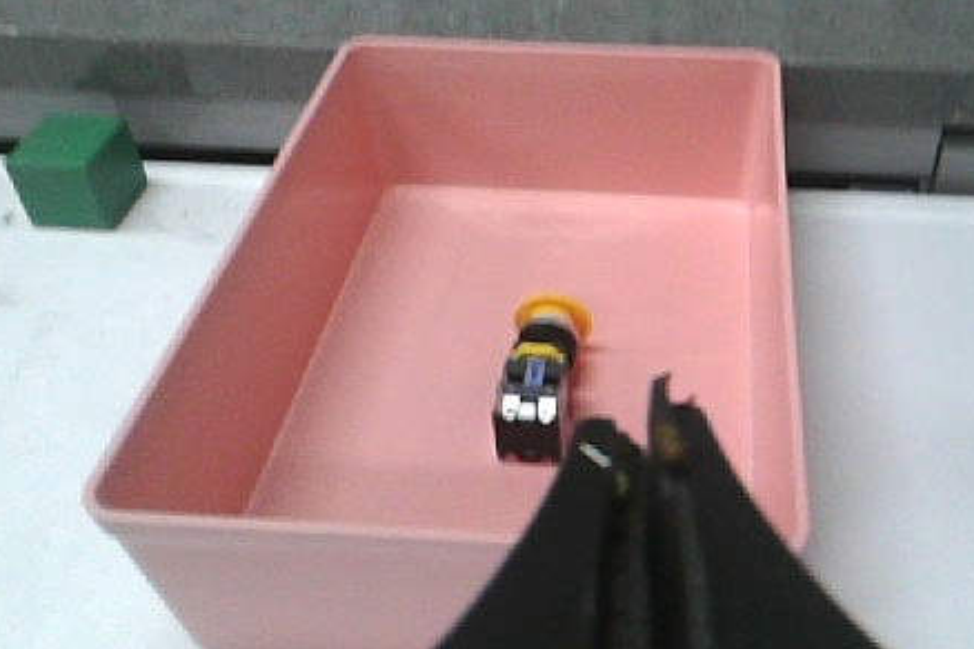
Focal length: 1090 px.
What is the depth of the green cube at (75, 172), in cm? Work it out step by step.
True size ≈ 6.2 cm
Edges: (74, 225), (78, 116)
Apparent size = √((78 − 74)² + (225 − 116)²) = 109 px
Depth = focal length × true size ÷ apparent size = 1090 × 6.2 ÷ 109 = 62.0 cm
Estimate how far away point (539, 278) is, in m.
0.59
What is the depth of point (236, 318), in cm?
47.0
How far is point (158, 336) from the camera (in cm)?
56.7
